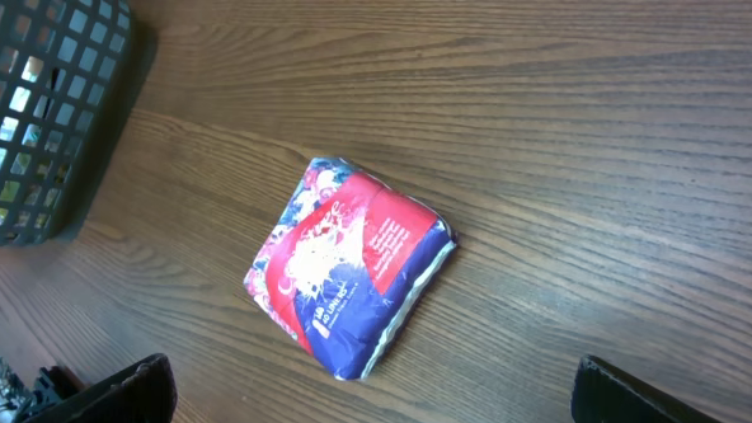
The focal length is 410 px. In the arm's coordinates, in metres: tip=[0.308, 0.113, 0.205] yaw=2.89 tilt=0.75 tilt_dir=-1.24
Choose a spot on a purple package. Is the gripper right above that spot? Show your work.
Purple package: at (358, 247)
Going straight down, the gripper lands at: (515, 328)
Error right in the image ~ -0.092 m
Error up in the image ~ 0.054 m
Image right, in the arm's axes = (cos(yaw), sin(yaw)) = (cos(2.89), sin(2.89)) = (-0.969, 0.249)
Image up, in the arm's axes = (-sin(yaw), cos(yaw)) = (-0.249, -0.969)
Move = error right * image right + error up * image up = -0.092 * (-0.969, 0.249) + 0.054 * (-0.249, -0.969) = (0.076, -0.075) m
Goal = tip + move = (0.308, 0.113) + (0.076, -0.075) = (0.384, 0.038) m
Length of the move = sqrt(0.076**2 + (-0.075)**2) = 0.107 m
Lined up (within 0.02 m)? 0.107 >= 0.02, so no
